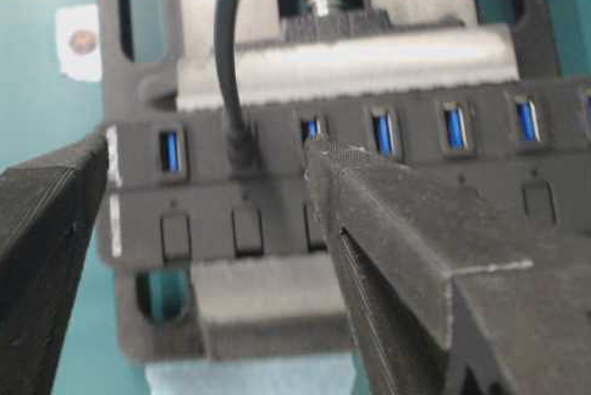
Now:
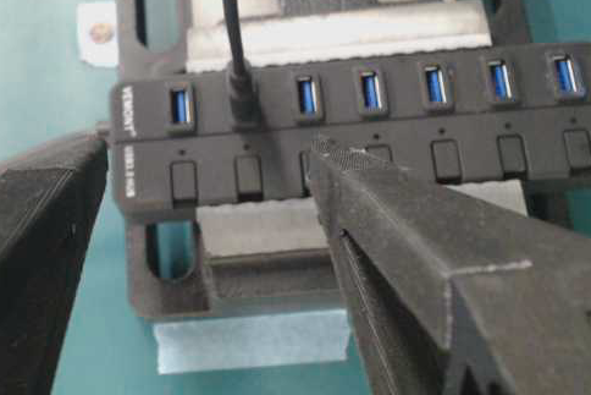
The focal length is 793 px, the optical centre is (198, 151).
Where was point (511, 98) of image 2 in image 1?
[539, 141]
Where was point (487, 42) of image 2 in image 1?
[514, 75]
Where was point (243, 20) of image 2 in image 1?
[240, 48]
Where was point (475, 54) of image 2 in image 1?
[500, 90]
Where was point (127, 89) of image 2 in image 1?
[111, 130]
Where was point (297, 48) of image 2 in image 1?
[300, 81]
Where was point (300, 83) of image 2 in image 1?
[305, 124]
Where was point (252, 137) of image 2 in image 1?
[251, 186]
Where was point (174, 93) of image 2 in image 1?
[163, 136]
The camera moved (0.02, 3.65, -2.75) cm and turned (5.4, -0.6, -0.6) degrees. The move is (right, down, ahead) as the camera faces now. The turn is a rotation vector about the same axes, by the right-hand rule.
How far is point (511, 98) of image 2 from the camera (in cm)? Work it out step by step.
Same point in image 1: (539, 141)
Lens distortion: small
With the camera's turn undone = (539, 141) rotated by (-5.4, 0.6, 0.6) degrees = (550, 220)
Parallax in y = 220 - 98 = 122 px
Pixels from centre = 220 - 151 = 69 px
Depth = (focal length · move down - pixels from centre · move ahead) / parallax = (793 · 3.65 - 69 · (-2.75)) / 122 = (2894.45 - (-189.75)) / 122 = 3084.2 / 122 = 25.3 cm
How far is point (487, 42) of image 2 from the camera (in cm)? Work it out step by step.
Same point in image 1: (514, 75)
Lens distortion: small
With the camera's turn undone = (514, 75) rotated by (-5.4, 0.6, 0.6) degrees = (523, 153)
Parallax in y = 153 - 42 = 111 px
Pixels from centre = 153 - 151 = 2 px
Depth = (focal length · move down - pixels from centre · move ahead) / parallax = (793 · 3.65 - 2 · (-2.75)) / 111 = (2894.45 - (-5.5)) / 111 = 2899.95 / 111 = 26.1 cm
